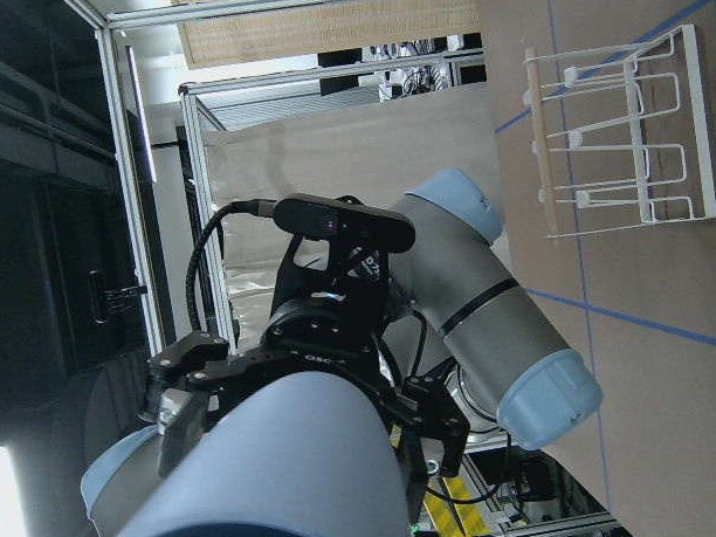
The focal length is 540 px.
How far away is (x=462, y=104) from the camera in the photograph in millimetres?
1906

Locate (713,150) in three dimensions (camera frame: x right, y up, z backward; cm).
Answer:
(40.9, 13.6, -61.8)

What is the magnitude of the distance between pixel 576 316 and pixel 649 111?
1.483 ft

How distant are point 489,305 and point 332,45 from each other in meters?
1.627

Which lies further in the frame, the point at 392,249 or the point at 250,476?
the point at 392,249

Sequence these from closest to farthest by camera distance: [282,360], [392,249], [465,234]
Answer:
1. [282,360]
2. [392,249]
3. [465,234]

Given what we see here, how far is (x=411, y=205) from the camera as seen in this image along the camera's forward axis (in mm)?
446

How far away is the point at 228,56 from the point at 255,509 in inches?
74.76

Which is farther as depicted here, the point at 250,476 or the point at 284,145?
the point at 284,145

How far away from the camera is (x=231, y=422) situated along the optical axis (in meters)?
0.150

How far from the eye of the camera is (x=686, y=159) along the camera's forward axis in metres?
0.668

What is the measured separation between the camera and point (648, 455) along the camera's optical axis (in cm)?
85.9

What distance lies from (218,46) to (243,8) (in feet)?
1.683

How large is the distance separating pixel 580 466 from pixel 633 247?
0.554 meters

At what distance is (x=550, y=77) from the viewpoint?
1007 millimetres

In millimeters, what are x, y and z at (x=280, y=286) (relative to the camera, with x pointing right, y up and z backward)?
(-52, -12, -360)

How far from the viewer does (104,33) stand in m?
1.323

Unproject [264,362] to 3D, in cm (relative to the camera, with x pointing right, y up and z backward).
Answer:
(-5.1, -5.1, -29.5)

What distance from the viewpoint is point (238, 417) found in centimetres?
15.5

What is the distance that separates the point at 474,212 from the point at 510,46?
89.9 cm

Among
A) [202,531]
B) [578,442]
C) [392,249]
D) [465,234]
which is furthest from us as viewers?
[578,442]

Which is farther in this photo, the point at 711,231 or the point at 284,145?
the point at 284,145

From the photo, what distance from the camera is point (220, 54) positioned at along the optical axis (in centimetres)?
179.7
